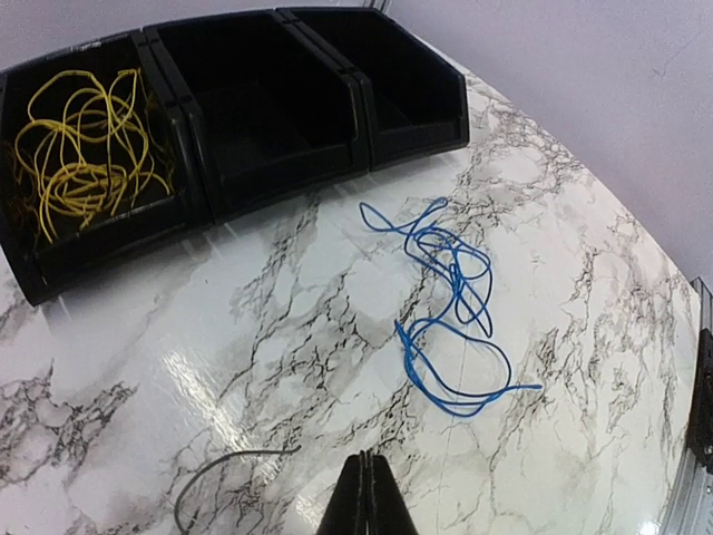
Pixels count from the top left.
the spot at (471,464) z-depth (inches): 8.2
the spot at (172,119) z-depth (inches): 6.9
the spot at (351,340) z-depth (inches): 9.0
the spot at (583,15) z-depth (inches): 14.7
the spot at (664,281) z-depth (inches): 15.1
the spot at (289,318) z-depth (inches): 8.8
